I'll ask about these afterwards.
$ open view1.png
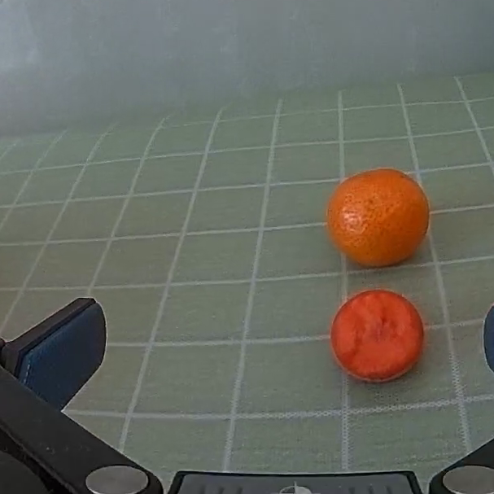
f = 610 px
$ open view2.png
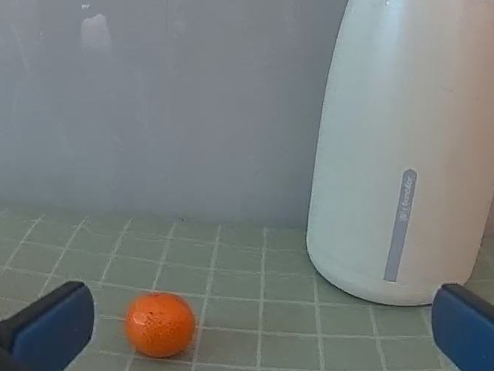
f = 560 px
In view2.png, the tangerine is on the left.
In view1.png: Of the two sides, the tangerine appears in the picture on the right.
